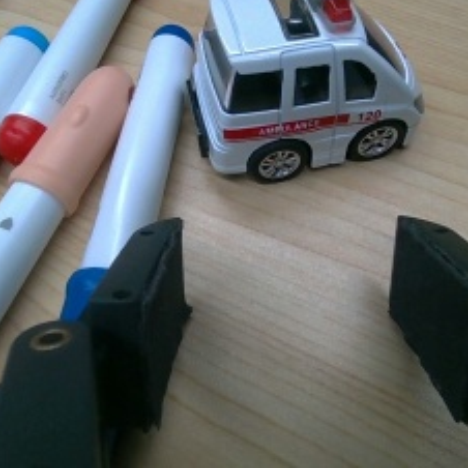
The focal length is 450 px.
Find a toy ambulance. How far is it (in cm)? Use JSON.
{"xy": [307, 100], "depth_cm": 11.0}
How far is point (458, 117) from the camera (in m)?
0.141
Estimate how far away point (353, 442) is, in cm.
9.3
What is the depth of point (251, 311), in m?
0.108
